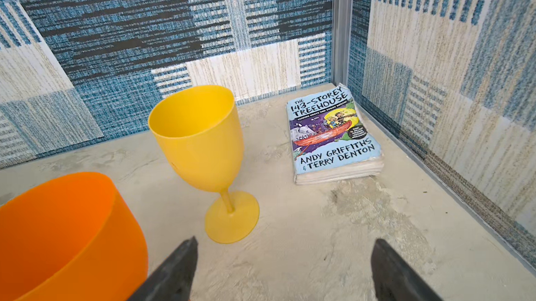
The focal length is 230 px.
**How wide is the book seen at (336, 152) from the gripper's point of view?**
12.3 cm

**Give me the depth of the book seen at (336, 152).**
35.2 cm

